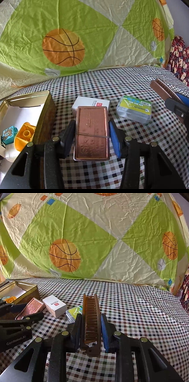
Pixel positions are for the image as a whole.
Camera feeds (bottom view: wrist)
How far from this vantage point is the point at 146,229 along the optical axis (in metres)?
0.295

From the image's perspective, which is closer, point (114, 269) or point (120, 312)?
point (120, 312)

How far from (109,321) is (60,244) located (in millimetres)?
363

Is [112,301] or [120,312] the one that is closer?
[120,312]

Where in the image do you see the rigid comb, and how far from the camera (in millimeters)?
(91, 319), 109 millimeters

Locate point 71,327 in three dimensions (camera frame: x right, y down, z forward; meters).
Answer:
(-0.024, 0.042, 0.086)

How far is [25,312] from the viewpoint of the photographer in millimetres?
140

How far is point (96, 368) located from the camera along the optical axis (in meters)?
0.103

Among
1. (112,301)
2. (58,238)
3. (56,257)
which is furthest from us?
(56,257)

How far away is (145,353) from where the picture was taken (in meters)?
0.045

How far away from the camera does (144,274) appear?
386mm

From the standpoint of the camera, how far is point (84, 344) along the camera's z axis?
82 millimetres

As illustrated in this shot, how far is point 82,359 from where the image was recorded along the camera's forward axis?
0.118m

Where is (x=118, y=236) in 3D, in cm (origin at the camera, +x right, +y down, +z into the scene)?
(10.3, -21.6, 32.6)

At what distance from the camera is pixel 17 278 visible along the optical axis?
1.396ft

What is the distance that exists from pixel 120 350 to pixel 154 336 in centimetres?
18.3

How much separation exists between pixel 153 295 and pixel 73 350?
1.290 ft

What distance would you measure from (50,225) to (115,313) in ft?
1.465
